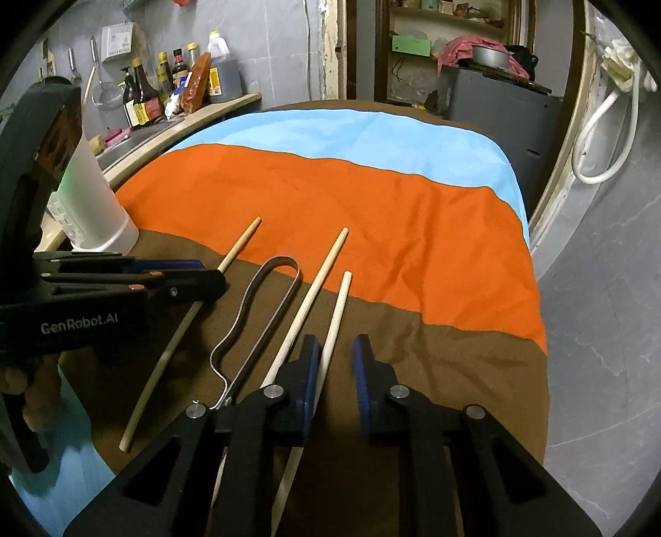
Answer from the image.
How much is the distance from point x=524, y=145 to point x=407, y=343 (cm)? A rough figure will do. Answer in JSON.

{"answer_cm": 111}

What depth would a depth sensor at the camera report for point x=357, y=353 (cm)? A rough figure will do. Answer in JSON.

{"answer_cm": 11}

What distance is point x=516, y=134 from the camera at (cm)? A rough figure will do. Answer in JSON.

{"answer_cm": 69}

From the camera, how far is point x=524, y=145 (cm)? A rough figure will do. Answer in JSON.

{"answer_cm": 70}

